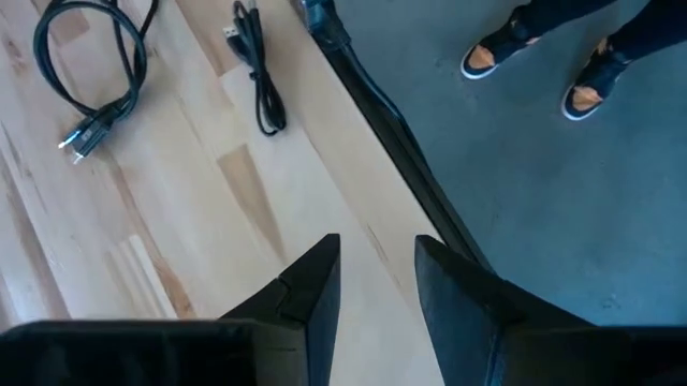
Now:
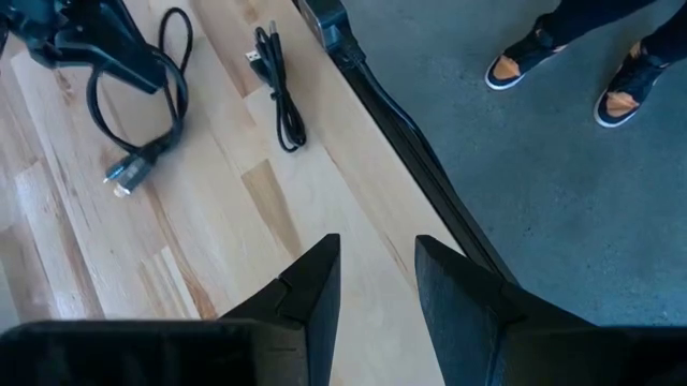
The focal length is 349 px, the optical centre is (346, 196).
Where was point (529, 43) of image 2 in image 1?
[505, 34]
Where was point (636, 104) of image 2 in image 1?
[599, 99]
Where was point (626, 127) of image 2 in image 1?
[589, 120]
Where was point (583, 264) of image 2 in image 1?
[545, 250]
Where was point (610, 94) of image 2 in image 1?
[576, 89]
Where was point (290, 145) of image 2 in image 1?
[269, 129]
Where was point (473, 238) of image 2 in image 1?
[454, 229]
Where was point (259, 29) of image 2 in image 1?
[237, 3]
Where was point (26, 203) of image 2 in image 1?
out of view
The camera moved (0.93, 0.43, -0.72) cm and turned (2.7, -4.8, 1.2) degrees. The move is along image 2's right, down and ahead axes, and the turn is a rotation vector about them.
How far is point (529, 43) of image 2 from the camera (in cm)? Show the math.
Same point in image 1: (505, 34)
Lens distortion: small
Corrected for the turn = (505, 34) rotated by (-2.7, 4.8, -1.2) degrees = (535, 44)
Parallax in x = 535 - 529 = 6 px, too small to triangulate
Depth ≈ 109.4 cm
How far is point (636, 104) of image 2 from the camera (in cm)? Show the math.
Same point in image 1: (599, 99)
Lens distortion: small
Corrected for the turn = (599, 99) rotated by (-2.7, 4.8, -1.2) degrees = (641, 105)
Parallax in x = 641 - 636 = 5 px, too small to triangulate
Depth ≈ 106.5 cm
